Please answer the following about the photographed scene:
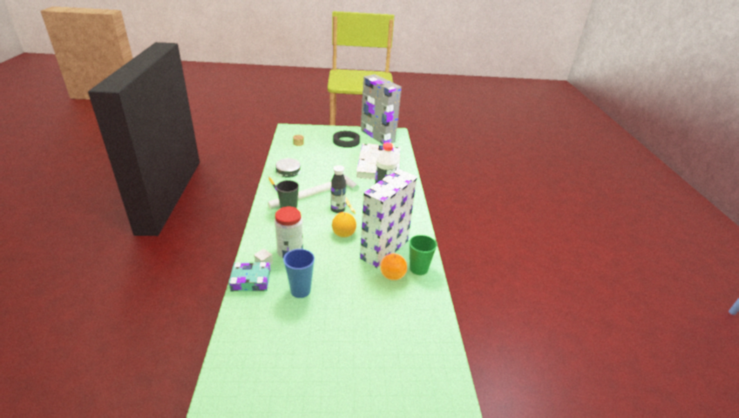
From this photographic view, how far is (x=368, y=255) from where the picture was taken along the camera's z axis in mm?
1140

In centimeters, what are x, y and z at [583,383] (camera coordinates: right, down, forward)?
(81.8, 66.8, 167.3)

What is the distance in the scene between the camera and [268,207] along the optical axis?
1.332 meters

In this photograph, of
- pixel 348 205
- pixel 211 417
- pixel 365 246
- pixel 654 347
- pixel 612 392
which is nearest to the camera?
pixel 211 417

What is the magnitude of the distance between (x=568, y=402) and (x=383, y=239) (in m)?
1.062

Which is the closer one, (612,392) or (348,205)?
(348,205)

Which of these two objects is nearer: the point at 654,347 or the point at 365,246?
the point at 365,246

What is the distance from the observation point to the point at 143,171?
6.700 ft

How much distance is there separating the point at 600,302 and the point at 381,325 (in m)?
1.486

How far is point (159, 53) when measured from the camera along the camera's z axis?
2252 mm

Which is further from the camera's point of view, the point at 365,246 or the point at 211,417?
the point at 365,246

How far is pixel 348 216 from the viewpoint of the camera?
121.3cm

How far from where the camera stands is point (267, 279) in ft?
3.439

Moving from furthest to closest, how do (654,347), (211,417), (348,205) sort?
1. (654,347)
2. (348,205)
3. (211,417)

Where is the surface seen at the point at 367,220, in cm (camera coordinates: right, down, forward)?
(-0.5, 2.9, 108.3)

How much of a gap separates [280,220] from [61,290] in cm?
142.5

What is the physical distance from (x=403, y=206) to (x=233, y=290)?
0.463 meters

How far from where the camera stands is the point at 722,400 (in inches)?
64.94

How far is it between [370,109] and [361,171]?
0.348 metres

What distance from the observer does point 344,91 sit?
2.836 m

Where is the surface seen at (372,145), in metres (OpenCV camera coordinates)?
(0.012, -0.239, 1.657)

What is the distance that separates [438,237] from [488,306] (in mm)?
511

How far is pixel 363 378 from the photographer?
34.47 inches
